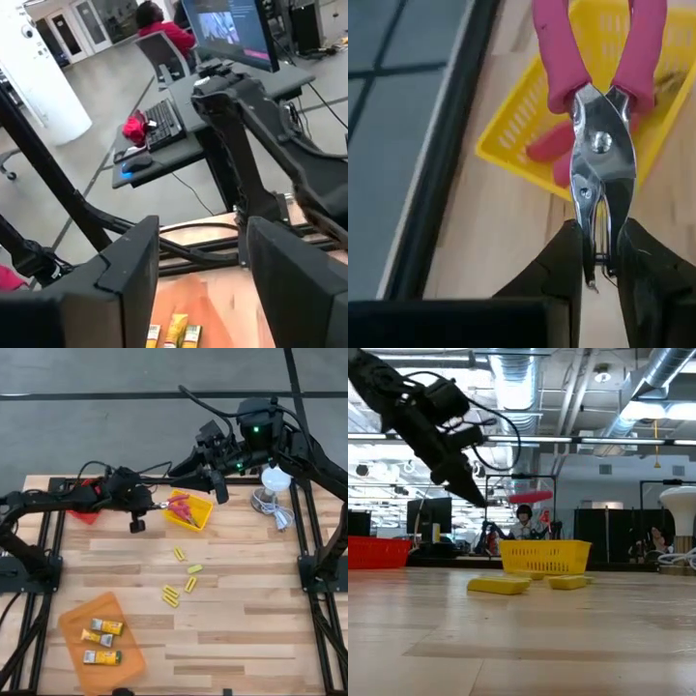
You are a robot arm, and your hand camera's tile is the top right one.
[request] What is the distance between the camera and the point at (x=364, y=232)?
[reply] 1.52 metres
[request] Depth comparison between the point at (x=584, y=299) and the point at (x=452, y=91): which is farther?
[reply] The point at (x=452, y=91)
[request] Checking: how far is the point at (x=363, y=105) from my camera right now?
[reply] 1.92 metres
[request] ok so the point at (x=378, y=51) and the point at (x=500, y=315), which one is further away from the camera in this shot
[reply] The point at (x=378, y=51)
